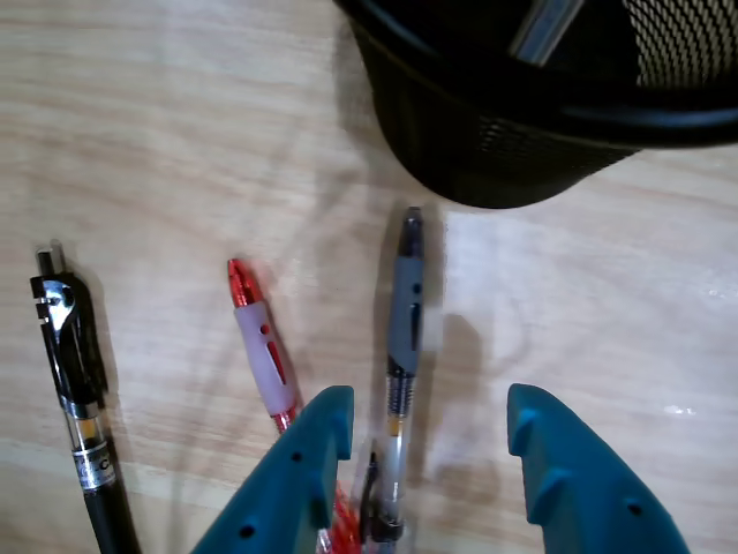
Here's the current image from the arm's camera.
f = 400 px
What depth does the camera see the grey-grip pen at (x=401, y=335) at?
The grey-grip pen at (x=401, y=335) sits about 13.8 cm away.
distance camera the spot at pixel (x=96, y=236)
Approximately 16.0 cm.
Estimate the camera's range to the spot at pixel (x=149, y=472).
16.8 cm from the camera.
